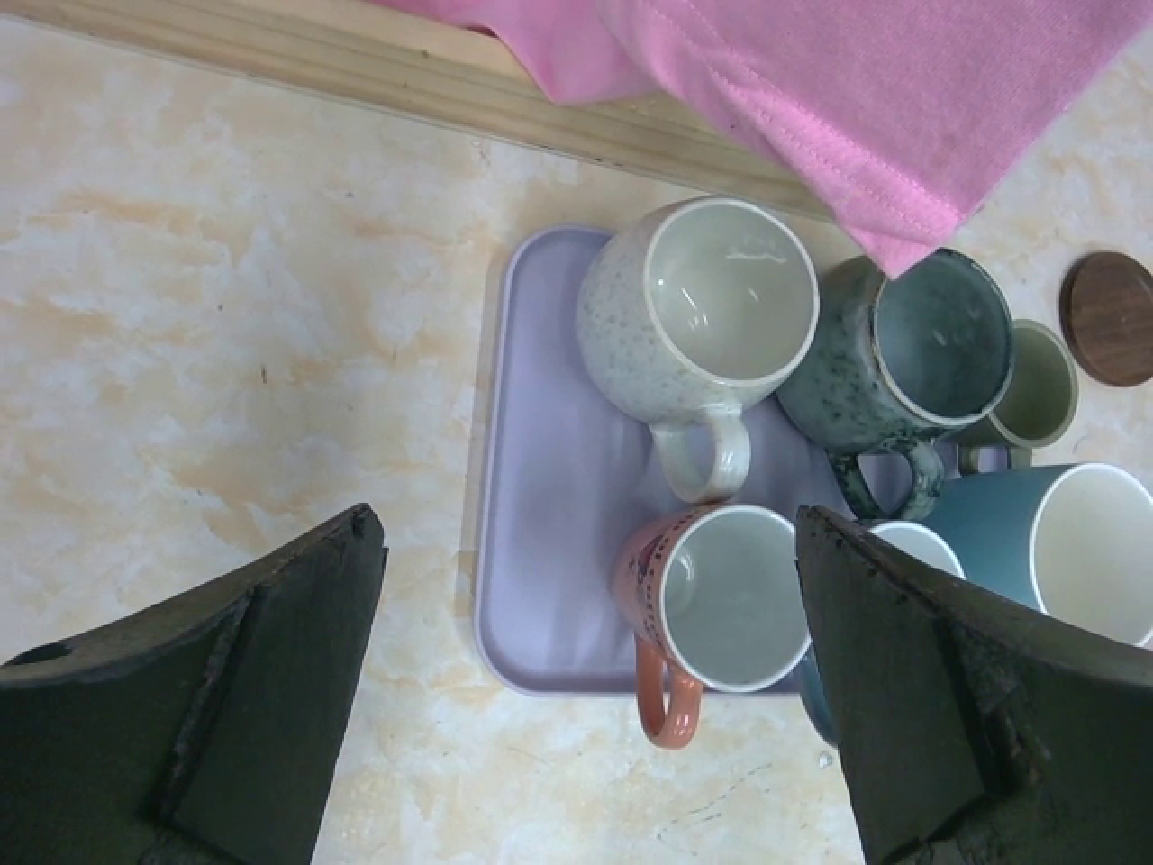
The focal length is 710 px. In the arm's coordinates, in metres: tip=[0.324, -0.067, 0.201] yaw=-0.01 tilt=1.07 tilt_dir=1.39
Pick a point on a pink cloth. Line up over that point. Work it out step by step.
Pink cloth: pixel (903, 107)
Spot straight below the gripper: (481, 540)
Offset right in the picture ≈ 0.059 m
Offset up in the picture ≈ 0.086 m
Picture right, in the arm's axes = (cos(yaw), sin(yaw)) = (cos(-0.01), sin(-0.01)) = (1.000, -0.010)
Picture up, in the arm's axes = (-sin(yaw), cos(yaw)) = (0.010, 1.000)
Move = offset right × picture right + offset up × picture up = 0.059 × (1.000, -0.010) + 0.086 × (0.010, 1.000) = (0.060, 0.085) m
Goal = tip + move = (0.324, -0.067) + (0.060, 0.085) = (0.384, 0.018) m
Length of the move = √(0.060² + 0.085²) = 0.104 m
Lined up before moving (within 0.02 m)? 0.104 ≥ 0.02, so no
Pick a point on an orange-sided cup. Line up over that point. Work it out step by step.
Orange-sided cup: pixel (707, 586)
Spot straight below the gripper: (481, 540)
Offset right in the picture ≈ 0.105 m
Offset up in the picture ≈ -0.021 m
Picture right, in the arm's axes = (cos(yaw), sin(yaw)) = (cos(-0.01), sin(-0.01)) = (1.000, -0.010)
Picture up, in the arm's axes = (-sin(yaw), cos(yaw)) = (0.010, 1.000)
Move = offset right × picture right + offset up × picture up = 0.105 × (1.000, -0.010) + (-0.021) × (0.010, 1.000) = (0.105, -0.022) m
Goal = tip + move = (0.324, -0.067) + (0.105, -0.022) = (0.429, -0.089) m
Length of the move = √(0.105² + (-0.022)²) = 0.107 m
Lined up before moving (within 0.02 m)? 0.107 ≥ 0.02, so no
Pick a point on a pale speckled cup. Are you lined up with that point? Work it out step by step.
Pale speckled cup: pixel (698, 305)
Spot straight below the gripper: (481, 540)
Offset right in the picture ≈ 0.101 m
Offset up in the picture ≈ 0.114 m
Picture right, in the arm's axes = (cos(yaw), sin(yaw)) = (cos(-0.01), sin(-0.01)) = (1.000, -0.010)
Picture up, in the arm's axes = (-sin(yaw), cos(yaw)) = (0.010, 1.000)
Move = offset right × picture right + offset up × picture up = 0.101 × (1.000, -0.010) + 0.114 × (0.010, 1.000) = (0.102, 0.113) m
Goal = tip + move = (0.324, -0.067) + (0.102, 0.113) = (0.426, 0.046) m
Length of the move = √(0.102² + 0.113²) = 0.152 m
Lined up (within 0.02 m)? 0.152 ≥ 0.02, so no
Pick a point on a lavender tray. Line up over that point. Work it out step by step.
Lavender tray: pixel (573, 478)
Spot straight below the gripper: (481, 540)
Offset right in the picture ≈ 0.044 m
Offset up in the picture ≈ 0.030 m
Picture right, in the arm's axes = (cos(yaw), sin(yaw)) = (cos(-0.01), sin(-0.01)) = (1.000, -0.010)
Picture up, in the arm's axes = (-sin(yaw), cos(yaw)) = (0.010, 1.000)
Move = offset right × picture right + offset up × picture up = 0.044 × (1.000, -0.010) + 0.030 × (0.010, 1.000) = (0.044, 0.030) m
Goal = tip + move = (0.324, -0.067) + (0.044, 0.030) = (0.368, -0.037) m
Length of the move = √(0.044² + 0.030²) = 0.053 m
Lined up before moving (within 0.02 m)? 0.053 ≥ 0.02, so no
